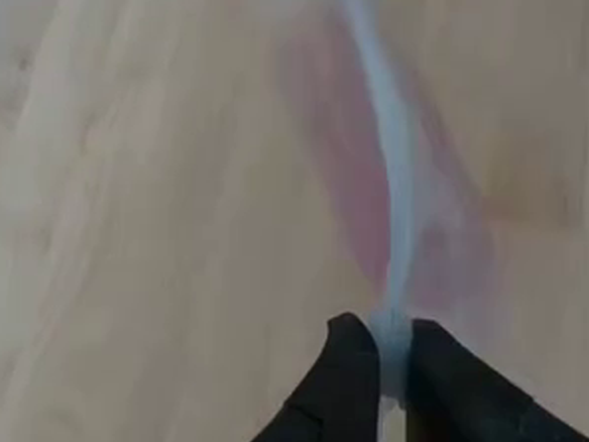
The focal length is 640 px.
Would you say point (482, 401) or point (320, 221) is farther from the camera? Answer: point (320, 221)
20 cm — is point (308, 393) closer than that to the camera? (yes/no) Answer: yes
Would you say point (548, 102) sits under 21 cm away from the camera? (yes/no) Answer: no
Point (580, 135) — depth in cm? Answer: about 30.3 cm
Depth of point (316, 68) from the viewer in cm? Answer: about 34.5 cm
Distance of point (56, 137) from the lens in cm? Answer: about 36.6 cm
